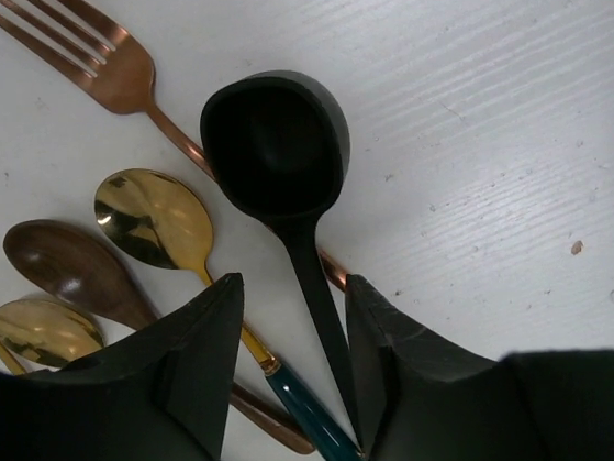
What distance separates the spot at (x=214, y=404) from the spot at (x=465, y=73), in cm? About 12.8 centimeters.
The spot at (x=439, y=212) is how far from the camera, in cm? Close to 16.2 centimeters.
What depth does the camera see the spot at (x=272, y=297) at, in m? 0.180 meters.
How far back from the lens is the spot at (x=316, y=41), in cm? Estimated at 14.4 centimeters.
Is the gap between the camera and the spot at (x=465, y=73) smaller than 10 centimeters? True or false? False
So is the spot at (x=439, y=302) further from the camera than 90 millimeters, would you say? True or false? True
